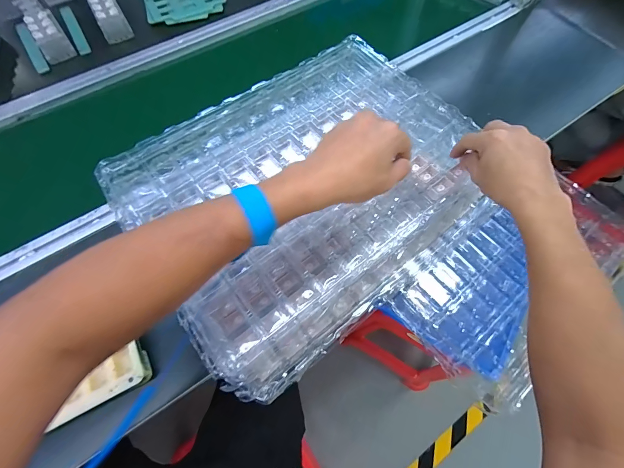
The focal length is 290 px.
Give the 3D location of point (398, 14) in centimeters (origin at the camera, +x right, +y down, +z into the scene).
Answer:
(29.7, -75.1, 99.5)

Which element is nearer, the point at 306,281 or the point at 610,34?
the point at 306,281

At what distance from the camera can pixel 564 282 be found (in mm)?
256

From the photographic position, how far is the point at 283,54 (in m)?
0.948

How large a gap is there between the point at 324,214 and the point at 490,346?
1.379 feet

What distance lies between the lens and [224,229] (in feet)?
0.718

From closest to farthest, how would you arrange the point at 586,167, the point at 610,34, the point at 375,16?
1. the point at 610,34
2. the point at 375,16
3. the point at 586,167

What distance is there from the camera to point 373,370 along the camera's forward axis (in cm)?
107.5

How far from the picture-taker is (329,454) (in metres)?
0.964

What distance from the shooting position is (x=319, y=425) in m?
0.986

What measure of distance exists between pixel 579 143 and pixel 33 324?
5.455 feet

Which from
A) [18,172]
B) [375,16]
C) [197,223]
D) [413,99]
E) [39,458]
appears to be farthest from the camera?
[375,16]

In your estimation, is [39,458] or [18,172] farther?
[18,172]

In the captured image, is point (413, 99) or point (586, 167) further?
point (586, 167)

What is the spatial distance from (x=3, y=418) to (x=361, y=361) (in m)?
1.052

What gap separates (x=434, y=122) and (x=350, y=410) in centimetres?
97.6

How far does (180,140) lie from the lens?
0.455 m

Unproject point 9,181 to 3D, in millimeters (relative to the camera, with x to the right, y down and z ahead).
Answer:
(-700, -122, 671)

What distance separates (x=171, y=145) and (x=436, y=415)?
3.783 ft

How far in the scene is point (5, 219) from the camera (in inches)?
27.81

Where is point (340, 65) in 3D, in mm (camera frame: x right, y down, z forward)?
(52, -314, 542)

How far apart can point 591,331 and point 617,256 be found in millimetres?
600

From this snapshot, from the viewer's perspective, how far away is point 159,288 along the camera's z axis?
0.653 feet
